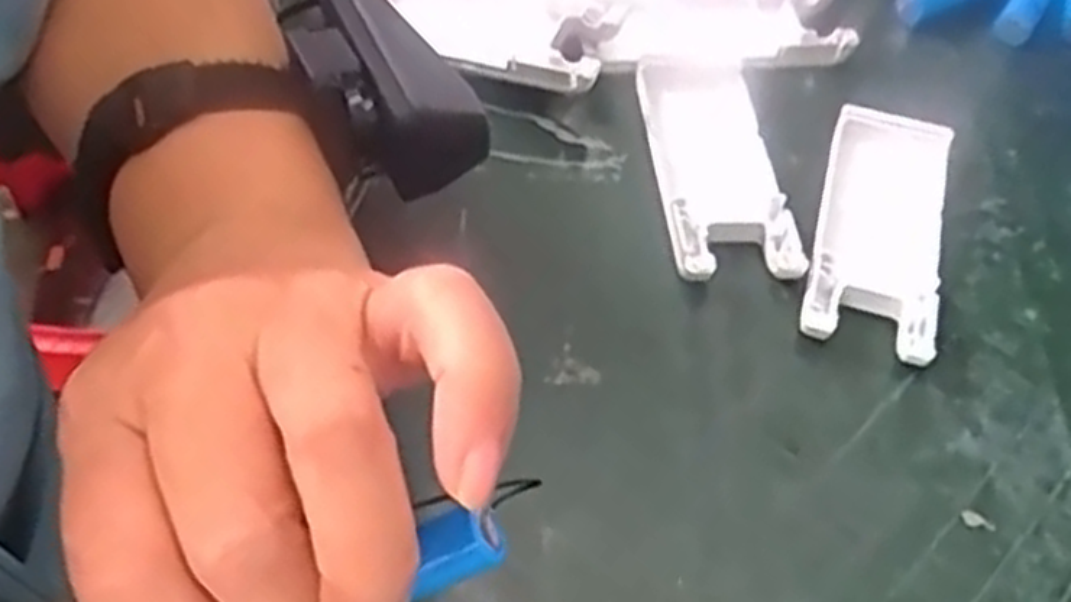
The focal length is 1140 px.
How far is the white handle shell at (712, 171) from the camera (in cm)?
38.8
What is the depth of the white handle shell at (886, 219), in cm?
37.1
